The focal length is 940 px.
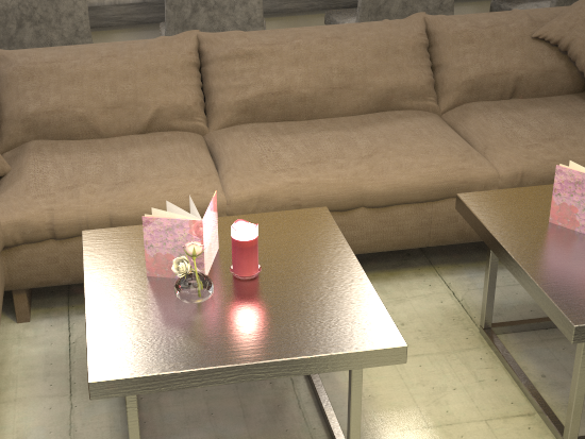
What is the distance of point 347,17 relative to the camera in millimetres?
4073

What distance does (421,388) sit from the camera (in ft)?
8.27

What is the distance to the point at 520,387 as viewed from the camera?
2.52m

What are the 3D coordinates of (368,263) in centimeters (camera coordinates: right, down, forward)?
(24, 14, 310)

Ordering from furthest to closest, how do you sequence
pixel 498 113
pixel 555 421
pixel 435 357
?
pixel 498 113 → pixel 435 357 → pixel 555 421

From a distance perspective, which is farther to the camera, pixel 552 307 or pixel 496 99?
pixel 496 99

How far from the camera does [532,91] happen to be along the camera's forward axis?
328 cm

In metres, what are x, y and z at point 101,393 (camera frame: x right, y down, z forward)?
(-0.38, 0.35, 1.87)

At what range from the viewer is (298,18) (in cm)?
478

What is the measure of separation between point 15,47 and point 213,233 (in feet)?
5.49

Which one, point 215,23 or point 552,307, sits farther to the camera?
point 215,23

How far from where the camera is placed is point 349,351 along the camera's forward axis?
1954 millimetres

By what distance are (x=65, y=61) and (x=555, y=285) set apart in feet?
5.47

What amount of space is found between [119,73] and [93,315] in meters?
1.15

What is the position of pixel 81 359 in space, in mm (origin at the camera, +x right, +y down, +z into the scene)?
(-592, 394, 2608)

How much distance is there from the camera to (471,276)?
9.94ft

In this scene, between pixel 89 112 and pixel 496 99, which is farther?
pixel 496 99

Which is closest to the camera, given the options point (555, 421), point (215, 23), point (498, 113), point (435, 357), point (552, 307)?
point (552, 307)

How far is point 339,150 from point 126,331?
1139 mm

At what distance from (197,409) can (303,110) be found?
3.71ft

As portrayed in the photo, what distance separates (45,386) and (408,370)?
3.22 ft

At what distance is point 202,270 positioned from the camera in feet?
7.17

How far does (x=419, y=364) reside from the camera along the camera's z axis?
2.62 meters
